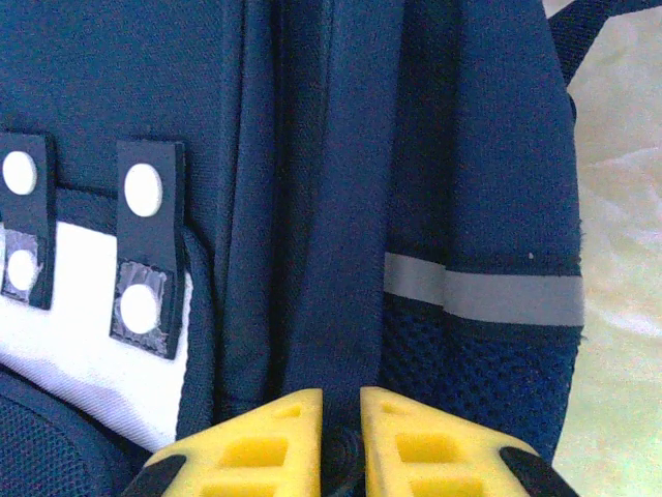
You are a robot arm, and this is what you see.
Pixel [633, 406] is how far from the camera? Answer: I'd say 14.2 centimeters.
please estimate depth for pixel [147, 28] Answer: The camera is 11.8 centimeters from pixel [147, 28].
What's the z-distance of pixel [455, 297] from the camera? Answer: It's about 9.8 centimeters away.
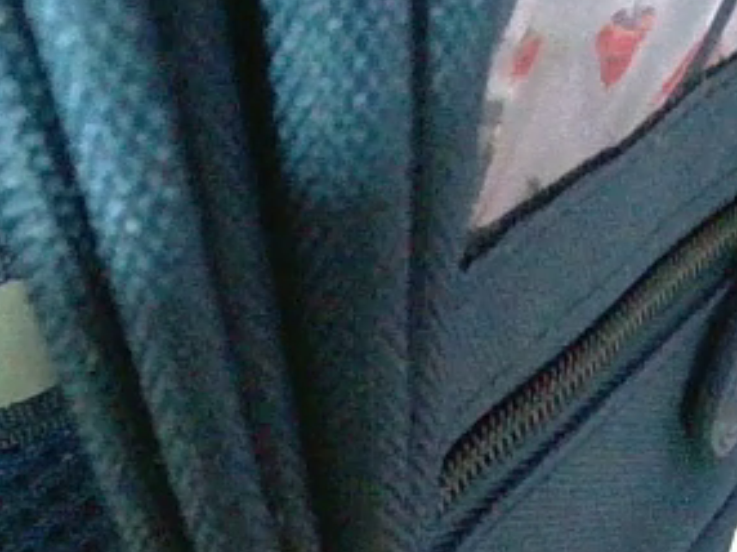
Pixel [354, 125] is how far from the camera? Answer: I'd say 6.2 centimeters.
please estimate depth for pixel [179, 550] Answer: The camera is 6.3 centimeters from pixel [179, 550].
What's the z-distance of pixel [215, 277] from the camera? Answer: It's about 6.0 centimeters away.
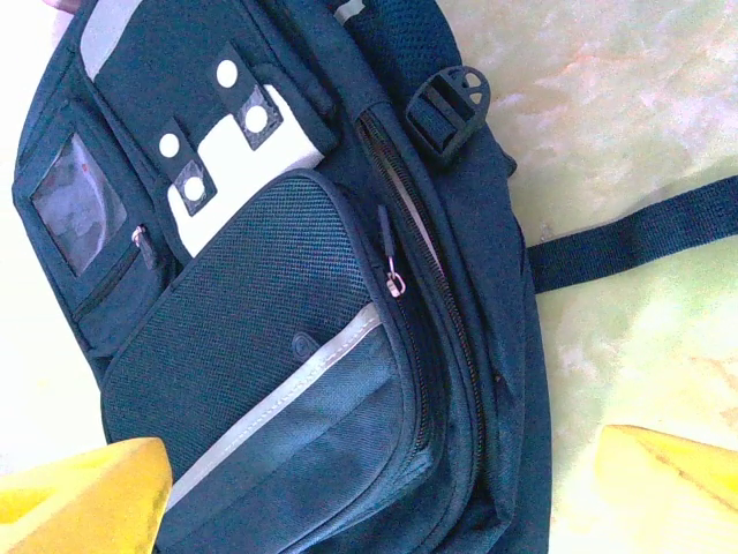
Pixel [197, 70] is how far from the camera? Answer: I'd say 26.0 centimeters.
please estimate depth for pixel [650, 225] Answer: The camera is 20.1 centimeters from pixel [650, 225].
What's the z-distance of pixel [53, 173] from the camera? Answer: It's about 33.9 centimeters away.
